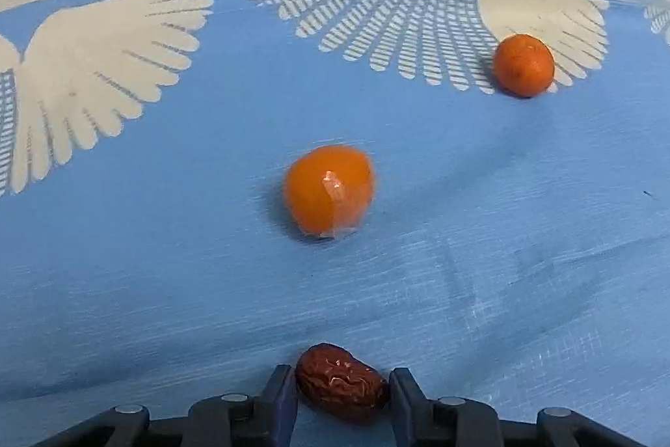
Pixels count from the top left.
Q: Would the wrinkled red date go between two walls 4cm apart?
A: yes
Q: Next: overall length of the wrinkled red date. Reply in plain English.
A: Looks like 3.1cm.
